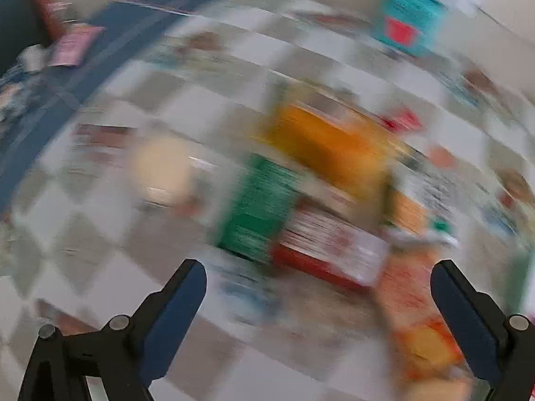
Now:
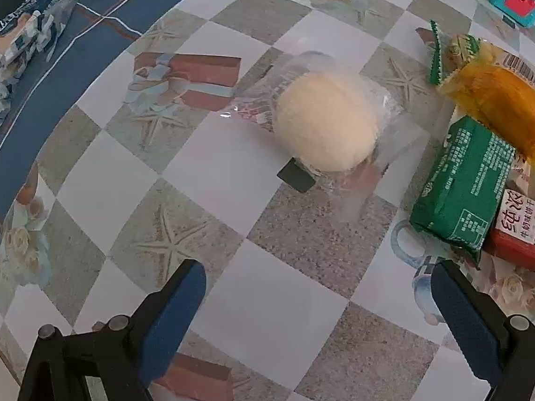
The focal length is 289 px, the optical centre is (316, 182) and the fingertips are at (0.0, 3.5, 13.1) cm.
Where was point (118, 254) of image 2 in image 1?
[51, 256]
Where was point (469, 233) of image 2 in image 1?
[243, 246]
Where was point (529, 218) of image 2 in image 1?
[316, 234]
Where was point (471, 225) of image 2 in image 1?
[245, 239]
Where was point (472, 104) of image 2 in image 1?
[278, 143]
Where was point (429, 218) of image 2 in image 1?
[221, 236]
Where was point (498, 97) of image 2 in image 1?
[291, 134]
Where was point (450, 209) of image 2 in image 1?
[231, 227]
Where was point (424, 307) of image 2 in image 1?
[228, 307]
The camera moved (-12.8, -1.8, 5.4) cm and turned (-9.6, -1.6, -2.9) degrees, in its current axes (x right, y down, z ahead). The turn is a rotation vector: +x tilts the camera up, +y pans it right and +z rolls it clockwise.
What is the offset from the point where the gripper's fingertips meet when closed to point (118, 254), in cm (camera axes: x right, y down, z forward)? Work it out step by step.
Match in image 1: (51, 256)
Lens distortion: too large to triangulate
Estimated depth ≈ 14.0 cm
Right of the camera ≈ -11.9 cm
Down from the camera ≈ 4.4 cm
Offset = (right, down, depth) - fingertips = (-11.9, 4.4, 14.0) - (0.0, 3.5, 13.1) = (-11.9, 0.9, 0.9) cm
Would closing now pinch that exact spot? no
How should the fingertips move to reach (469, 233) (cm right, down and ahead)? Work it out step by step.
Match in image 1: (243, 246)
Lens distortion: too large to triangulate
Estimated depth ≈ 14.3 cm
Right of the camera ≈ 8.5 cm
Down from the camera ≈ 2.9 cm
Offset = (right, down, depth) - fingertips = (8.5, 2.9, 14.3) - (0.0, 3.5, 13.1) = (8.5, -0.6, 1.2) cm
Would closing now pinch that exact spot? no
